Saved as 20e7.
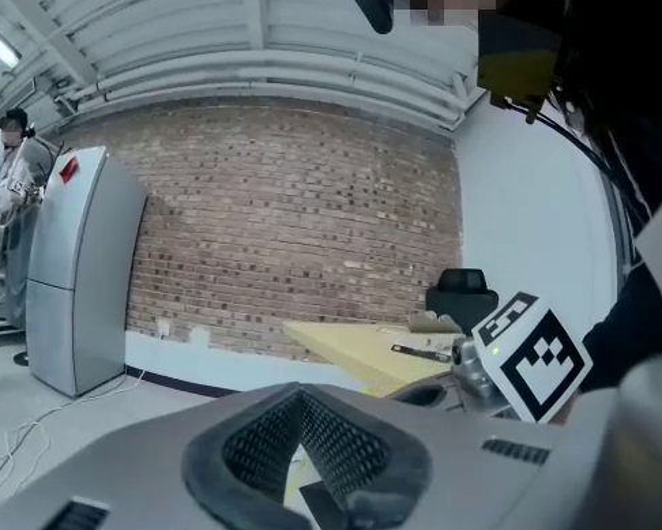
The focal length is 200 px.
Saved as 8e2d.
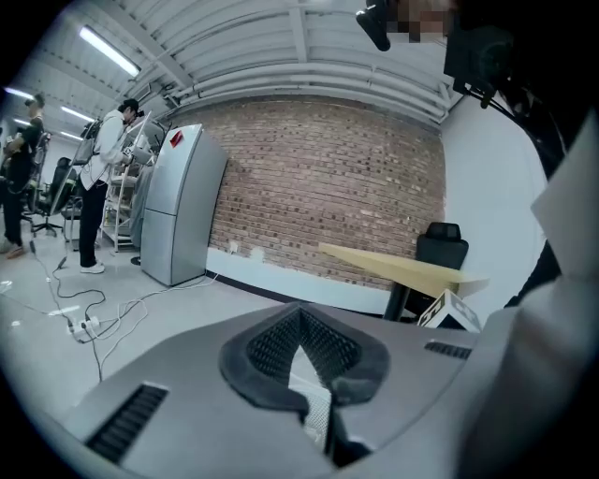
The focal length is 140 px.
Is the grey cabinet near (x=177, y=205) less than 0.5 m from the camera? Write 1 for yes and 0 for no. 0
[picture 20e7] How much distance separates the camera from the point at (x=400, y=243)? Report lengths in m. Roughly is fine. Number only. 1.6
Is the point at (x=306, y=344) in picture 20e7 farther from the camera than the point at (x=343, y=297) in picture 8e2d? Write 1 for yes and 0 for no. 0
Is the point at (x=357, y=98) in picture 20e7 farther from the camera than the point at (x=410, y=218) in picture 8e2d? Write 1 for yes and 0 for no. 1
